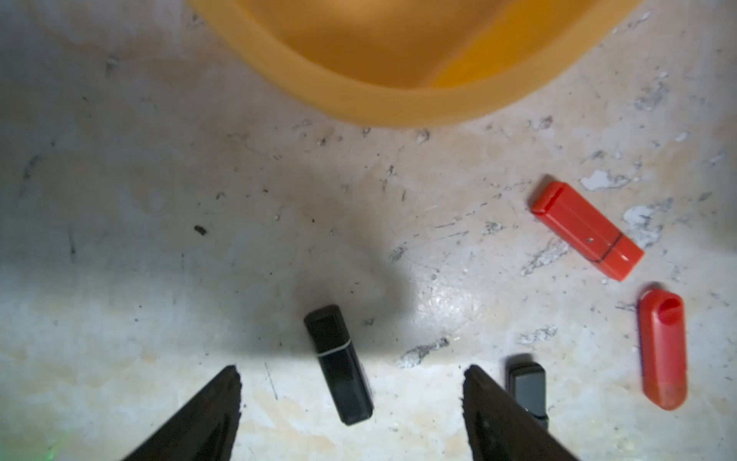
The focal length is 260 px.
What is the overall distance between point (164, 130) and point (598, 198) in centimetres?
19.8

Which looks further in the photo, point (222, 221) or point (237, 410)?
point (222, 221)

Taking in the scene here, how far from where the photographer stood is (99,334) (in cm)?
12.0

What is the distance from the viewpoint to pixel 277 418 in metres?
0.132

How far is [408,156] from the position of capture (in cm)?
11.5

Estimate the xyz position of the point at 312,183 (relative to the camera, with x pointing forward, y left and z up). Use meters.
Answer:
(0.114, 0.021, 0.020)

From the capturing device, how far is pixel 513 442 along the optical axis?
0.216 ft

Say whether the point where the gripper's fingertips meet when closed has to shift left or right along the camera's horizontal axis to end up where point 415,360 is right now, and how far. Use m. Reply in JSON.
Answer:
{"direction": "right", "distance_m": 0.029}

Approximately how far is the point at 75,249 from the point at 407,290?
15.0 cm

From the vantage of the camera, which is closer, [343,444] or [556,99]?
[556,99]

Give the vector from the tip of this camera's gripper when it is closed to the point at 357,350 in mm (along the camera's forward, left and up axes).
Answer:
(34, 1, -5)

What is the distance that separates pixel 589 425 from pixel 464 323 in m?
0.098

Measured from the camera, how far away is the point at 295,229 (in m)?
0.117

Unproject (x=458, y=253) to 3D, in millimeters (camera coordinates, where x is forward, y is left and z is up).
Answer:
(124, -48, -10)

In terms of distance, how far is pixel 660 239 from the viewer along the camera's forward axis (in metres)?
0.129

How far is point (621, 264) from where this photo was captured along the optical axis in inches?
4.76

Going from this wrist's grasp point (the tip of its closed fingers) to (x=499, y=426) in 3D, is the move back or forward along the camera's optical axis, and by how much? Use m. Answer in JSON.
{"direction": "back", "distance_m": 0.023}

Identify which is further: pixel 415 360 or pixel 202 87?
pixel 415 360

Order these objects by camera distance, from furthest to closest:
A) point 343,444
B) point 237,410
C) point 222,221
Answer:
point 343,444 → point 222,221 → point 237,410

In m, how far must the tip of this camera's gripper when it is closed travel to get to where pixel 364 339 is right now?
0.033

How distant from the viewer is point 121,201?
111mm

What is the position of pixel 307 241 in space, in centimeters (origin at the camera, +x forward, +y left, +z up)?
(11.8, 2.4, -0.4)

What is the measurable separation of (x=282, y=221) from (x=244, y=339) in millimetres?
57

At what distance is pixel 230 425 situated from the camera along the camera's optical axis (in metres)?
0.086

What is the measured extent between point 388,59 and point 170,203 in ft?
0.357

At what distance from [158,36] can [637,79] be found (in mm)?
204

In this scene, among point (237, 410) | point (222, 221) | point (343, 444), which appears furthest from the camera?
point (343, 444)
